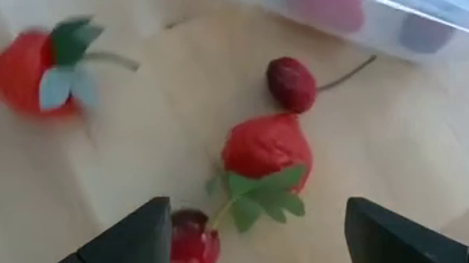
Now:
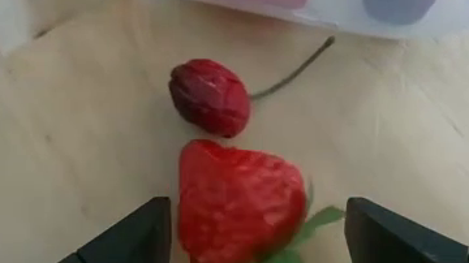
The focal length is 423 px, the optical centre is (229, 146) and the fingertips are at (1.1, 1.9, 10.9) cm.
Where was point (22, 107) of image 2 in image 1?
[153, 75]
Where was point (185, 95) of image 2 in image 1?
[279, 79]
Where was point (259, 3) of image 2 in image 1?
[329, 25]
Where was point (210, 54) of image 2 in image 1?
[289, 56]
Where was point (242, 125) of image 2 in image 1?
[310, 106]
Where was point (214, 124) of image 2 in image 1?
[293, 101]
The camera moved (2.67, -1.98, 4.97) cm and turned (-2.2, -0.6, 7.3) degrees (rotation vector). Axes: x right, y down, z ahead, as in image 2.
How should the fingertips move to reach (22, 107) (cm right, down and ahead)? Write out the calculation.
In image 1: (153, 75)
Lens distortion: small
Without the rotation = (153, 75) rotated by (2.2, 0.6, -7.3) degrees = (148, 68)
Disparity in x = 148 − 22 = 126 px
Pixels from centre = 148 − 229 = -81 px
Depth = (focal length × move right − pixels from centre × move ahead) ÷ disparity = (423 × 2.67 − (-81) × 4.97) ÷ 126 = (1129.41 − (-402.57)) ÷ 126 = 1531.98 ÷ 126 = 12.2 cm
Right of the camera = (x − centre x) × depth ÷ focal length = (22 − 229) × 12.2 ÷ 423 = -6.0 cm
Down from the camera = (y − centre y) × depth ÷ focal length = (107 − 146) × 12.2 ÷ 423 = -1.1 cm
From the fingertips = (right, down, depth) − fingertips = (-6.0, -1.1, 12.2) − (1.1, 1.9, 10.9) = (-7.1, -3.0, 1.3) cm
Between the fingers? no
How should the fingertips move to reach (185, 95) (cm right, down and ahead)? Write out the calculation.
In image 1: (279, 79)
Lens distortion: small
Without the rotation = (279, 79) rotated by (2.2, 0.6, -7.3) degrees = (274, 56)
Disparity in x = 274 − 185 = 89 px
Pixels from centre = 274 − 229 = 45 px
Depth = (focal length × move right − pixels from centre × move ahead) ÷ disparity = (423 × 2.67 − 45 × 4.97) ÷ 89 = (1129.41 − 223.65) ÷ 89 = 905.76 ÷ 89 = 10.2 cm
Right of the camera = (x − centre x) × depth ÷ focal length = (185 − 229) × 10.2 ÷ 423 = -1.1 cm
Down from the camera = (y − centre y) × depth ÷ focal length = (95 − 146) × 10.2 ÷ 423 = -1.2 cm
From the fingertips = (right, down, depth) − fingertips = (-1.1, -1.2, 10.2) − (1.1, 1.9, 10.9) = (-2.2, -3.1, -0.7) cm
Between the fingers? no
